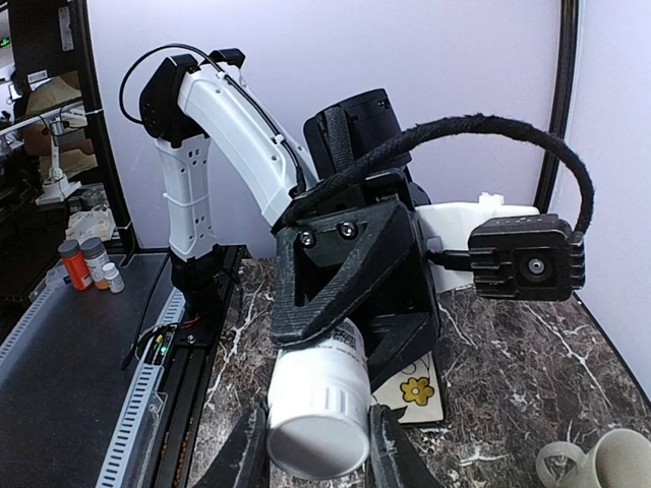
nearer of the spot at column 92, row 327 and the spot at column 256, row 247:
The spot at column 92, row 327
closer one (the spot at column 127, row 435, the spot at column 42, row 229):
The spot at column 127, row 435
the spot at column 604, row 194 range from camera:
52.3cm
